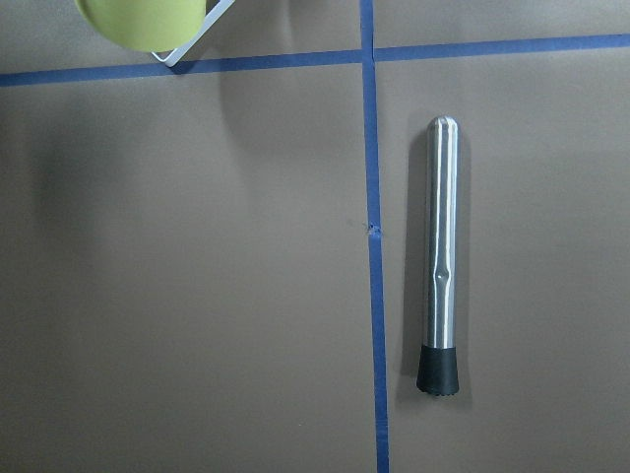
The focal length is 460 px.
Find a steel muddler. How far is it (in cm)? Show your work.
Position in the image: (439, 255)
Endpoints: (437, 117), (437, 395)
Apparent size = 395 − 117 = 278 px
Actual size ≈ 20.5 cm
Depth = focal length × actual size / apparent size = 460 × 20.5 / 278 = 33.9 cm
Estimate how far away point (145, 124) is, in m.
0.361
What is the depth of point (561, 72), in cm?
34.4
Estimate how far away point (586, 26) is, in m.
0.340
